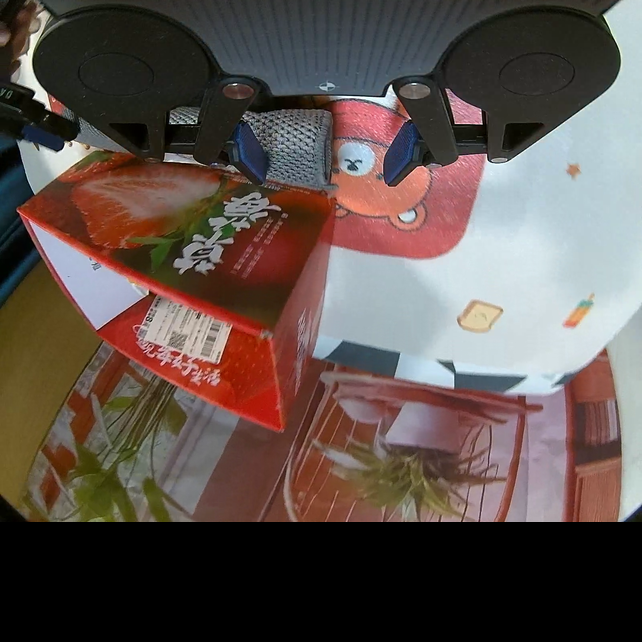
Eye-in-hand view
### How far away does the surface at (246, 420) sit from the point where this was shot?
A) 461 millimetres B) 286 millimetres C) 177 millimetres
A)

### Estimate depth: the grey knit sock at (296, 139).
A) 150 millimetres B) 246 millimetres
A)

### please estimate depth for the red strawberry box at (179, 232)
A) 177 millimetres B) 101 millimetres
A)

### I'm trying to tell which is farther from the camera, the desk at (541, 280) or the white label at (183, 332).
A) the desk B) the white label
B)

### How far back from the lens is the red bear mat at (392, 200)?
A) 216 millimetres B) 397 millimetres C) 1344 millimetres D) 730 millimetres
A)

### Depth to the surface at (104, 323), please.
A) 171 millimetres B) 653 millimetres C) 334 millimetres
C)

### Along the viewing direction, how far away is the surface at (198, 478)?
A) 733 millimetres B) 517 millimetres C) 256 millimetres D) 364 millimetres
D)

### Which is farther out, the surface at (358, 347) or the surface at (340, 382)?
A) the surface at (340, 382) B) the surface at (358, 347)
A)

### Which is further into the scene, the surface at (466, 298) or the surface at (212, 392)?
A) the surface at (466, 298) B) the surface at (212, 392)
B)

